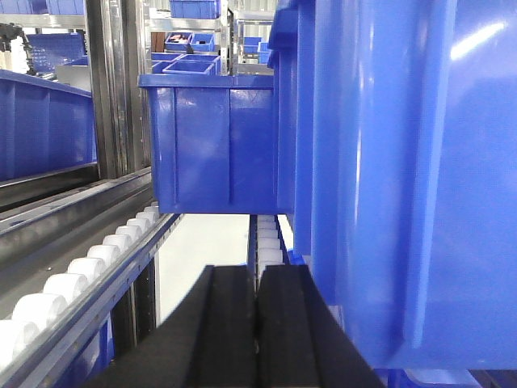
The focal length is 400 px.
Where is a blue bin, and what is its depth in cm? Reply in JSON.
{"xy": [214, 135], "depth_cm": 51.7}
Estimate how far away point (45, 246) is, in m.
0.437
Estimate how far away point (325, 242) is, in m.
0.211
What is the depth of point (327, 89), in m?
0.203
